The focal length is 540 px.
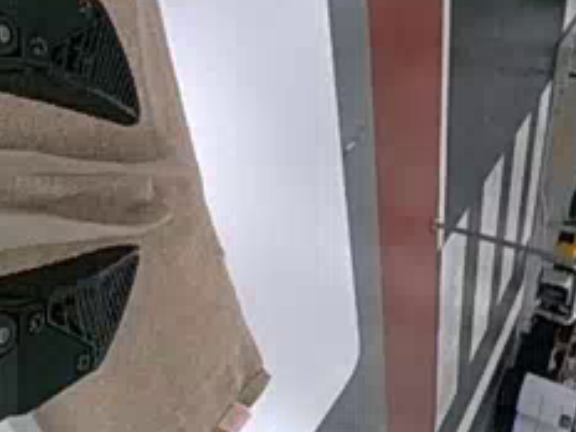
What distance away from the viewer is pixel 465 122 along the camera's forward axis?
3.660 m

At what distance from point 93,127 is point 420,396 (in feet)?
15.057

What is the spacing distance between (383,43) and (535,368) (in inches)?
285.83

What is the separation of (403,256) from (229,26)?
10.303ft

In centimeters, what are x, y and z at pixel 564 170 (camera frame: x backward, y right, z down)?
(-777.4, 417.2, -69.0)

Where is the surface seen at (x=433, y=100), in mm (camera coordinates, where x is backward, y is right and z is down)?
(-3105, 864, -686)

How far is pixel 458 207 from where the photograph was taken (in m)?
3.978

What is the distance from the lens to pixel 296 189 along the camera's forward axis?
0.511 m

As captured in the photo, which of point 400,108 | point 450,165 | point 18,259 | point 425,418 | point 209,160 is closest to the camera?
point 18,259

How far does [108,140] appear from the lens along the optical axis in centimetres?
32.0

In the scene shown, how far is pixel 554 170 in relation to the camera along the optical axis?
7.105 metres

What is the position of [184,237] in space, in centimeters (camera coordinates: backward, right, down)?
(-39.7, -7.4, 1.5)

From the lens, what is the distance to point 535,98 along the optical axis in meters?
5.249

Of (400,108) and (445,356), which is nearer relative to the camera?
(400,108)

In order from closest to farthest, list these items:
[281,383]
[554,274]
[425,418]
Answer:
[281,383]
[425,418]
[554,274]

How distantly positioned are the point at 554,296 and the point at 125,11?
896.6 centimetres

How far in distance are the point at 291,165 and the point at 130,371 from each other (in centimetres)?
21.9

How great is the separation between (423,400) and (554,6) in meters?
4.017

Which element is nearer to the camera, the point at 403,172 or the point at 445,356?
the point at 403,172

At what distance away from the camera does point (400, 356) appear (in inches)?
150.94

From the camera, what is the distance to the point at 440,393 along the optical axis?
489.7cm

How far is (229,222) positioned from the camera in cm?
44.2
